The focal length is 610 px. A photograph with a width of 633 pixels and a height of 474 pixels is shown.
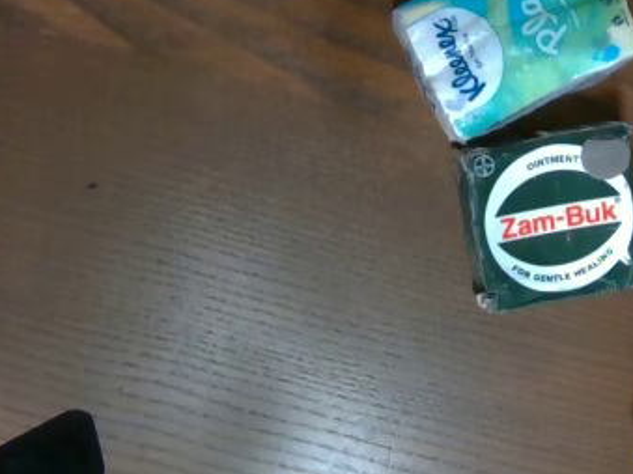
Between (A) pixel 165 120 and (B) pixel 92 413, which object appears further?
(B) pixel 92 413

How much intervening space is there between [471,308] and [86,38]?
0.186m

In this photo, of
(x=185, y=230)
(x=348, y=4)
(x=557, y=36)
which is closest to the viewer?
(x=557, y=36)

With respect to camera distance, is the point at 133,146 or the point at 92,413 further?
the point at 92,413

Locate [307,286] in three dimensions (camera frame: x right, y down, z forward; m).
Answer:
(-0.003, 0.020, 0.254)

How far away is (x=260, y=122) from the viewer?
24.2 cm

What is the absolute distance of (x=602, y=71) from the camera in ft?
0.663

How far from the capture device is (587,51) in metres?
0.196

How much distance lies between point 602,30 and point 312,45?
0.346 ft

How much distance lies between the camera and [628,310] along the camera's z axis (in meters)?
0.244

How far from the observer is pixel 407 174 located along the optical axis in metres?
0.241

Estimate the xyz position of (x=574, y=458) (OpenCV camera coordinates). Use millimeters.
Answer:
(115, 99, 260)

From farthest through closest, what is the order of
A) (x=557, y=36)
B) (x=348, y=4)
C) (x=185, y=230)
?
(x=185, y=230) > (x=348, y=4) > (x=557, y=36)

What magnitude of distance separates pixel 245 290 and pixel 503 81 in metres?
0.131

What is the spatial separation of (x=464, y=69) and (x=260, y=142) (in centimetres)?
8.5

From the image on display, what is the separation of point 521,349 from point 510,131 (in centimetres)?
9.3

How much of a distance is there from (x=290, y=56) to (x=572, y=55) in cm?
10.4

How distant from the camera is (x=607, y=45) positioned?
196 millimetres

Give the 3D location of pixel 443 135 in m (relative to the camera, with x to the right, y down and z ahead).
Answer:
(0.051, -0.040, 0.237)

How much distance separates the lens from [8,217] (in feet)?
0.847

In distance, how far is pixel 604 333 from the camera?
0.811ft

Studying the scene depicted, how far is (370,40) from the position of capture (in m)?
0.232
